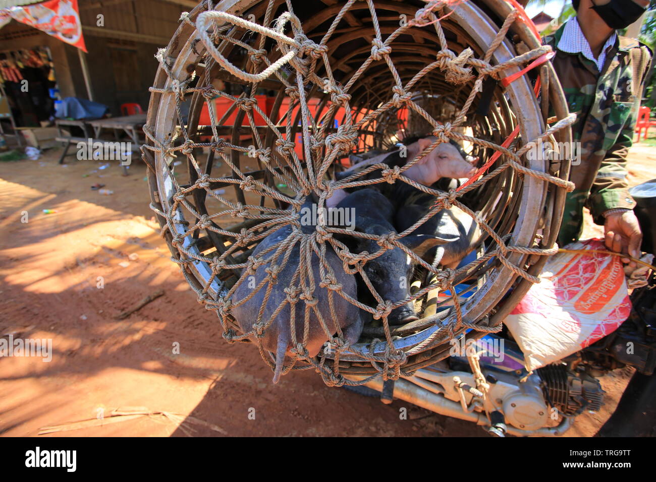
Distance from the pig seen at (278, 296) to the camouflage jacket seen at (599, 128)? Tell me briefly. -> About 0.995 metres, straight-line.
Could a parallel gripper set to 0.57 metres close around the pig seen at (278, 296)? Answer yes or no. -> Yes.
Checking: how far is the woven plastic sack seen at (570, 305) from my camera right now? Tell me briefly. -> It's roughly 1.117 metres from the lens.
